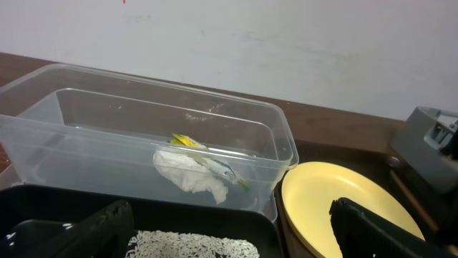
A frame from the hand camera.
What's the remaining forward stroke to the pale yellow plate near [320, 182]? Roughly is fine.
9in
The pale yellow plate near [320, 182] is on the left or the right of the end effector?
Right
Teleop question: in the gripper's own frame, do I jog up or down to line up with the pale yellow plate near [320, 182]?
Down
